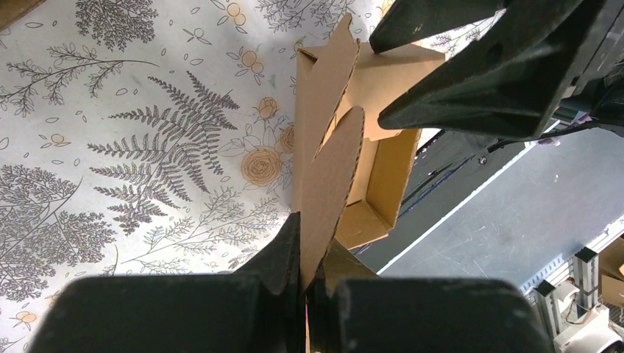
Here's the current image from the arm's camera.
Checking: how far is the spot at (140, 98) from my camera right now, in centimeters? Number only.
24.1
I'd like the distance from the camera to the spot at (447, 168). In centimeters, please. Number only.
40.0
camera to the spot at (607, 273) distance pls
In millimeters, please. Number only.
2218
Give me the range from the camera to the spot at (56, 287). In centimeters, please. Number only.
28.5
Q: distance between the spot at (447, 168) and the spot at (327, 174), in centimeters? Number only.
34.8
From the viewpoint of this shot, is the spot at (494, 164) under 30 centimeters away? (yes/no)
No
